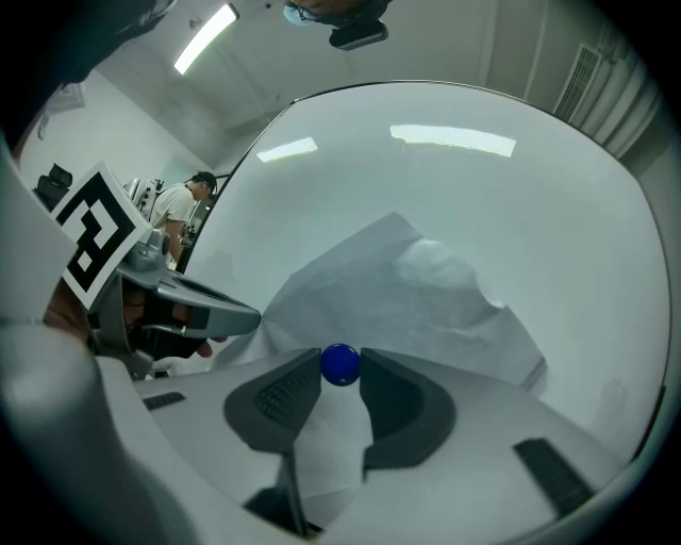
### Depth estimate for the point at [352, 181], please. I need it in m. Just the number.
0.175

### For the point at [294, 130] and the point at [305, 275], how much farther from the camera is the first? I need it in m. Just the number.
0.118

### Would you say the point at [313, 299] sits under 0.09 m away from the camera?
no

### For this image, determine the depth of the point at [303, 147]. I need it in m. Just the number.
0.237

